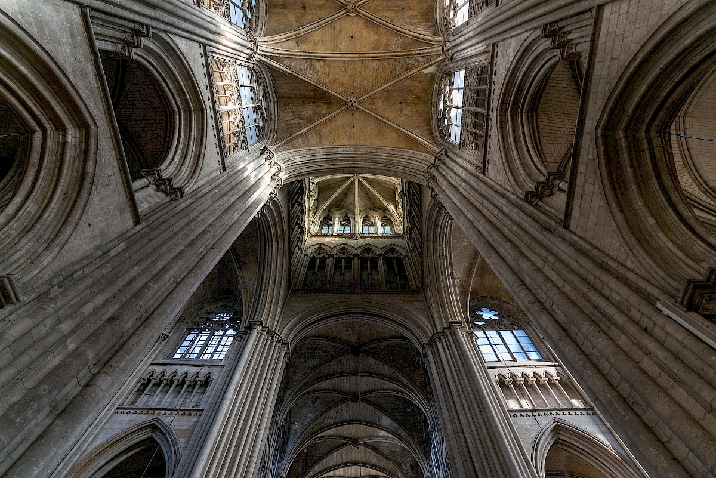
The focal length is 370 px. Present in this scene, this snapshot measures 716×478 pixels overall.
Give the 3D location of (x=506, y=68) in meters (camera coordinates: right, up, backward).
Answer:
(3.46, 3.95, -8.56)

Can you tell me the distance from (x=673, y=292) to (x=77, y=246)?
23.6 ft

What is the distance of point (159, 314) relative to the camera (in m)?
5.58

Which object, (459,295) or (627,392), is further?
(459,295)

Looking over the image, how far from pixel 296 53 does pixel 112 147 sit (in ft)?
34.5

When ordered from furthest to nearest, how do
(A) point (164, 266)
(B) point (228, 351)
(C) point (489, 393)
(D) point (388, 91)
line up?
(D) point (388, 91) > (B) point (228, 351) > (C) point (489, 393) > (A) point (164, 266)

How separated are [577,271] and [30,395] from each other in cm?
645

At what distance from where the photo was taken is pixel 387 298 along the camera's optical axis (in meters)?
16.6

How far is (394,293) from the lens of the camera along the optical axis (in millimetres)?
16828

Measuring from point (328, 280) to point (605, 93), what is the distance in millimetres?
14130

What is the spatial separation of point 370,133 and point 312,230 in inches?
306

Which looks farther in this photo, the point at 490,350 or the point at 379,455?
the point at 379,455

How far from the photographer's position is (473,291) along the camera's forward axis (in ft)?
57.1

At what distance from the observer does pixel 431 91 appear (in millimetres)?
15227

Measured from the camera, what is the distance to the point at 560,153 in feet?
28.8

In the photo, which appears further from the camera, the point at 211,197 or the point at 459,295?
the point at 459,295

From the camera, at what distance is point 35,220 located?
4.70m

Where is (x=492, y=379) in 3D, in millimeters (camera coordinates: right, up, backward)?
(4064, -4253, -11141)

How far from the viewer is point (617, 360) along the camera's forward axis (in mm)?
3865

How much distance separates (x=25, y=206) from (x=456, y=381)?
35.8 feet

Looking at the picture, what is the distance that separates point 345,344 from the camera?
56.4 ft

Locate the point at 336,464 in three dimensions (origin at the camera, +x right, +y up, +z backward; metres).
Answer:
(-1.18, -12.52, -20.47)

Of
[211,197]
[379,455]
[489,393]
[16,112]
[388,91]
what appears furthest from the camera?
[379,455]
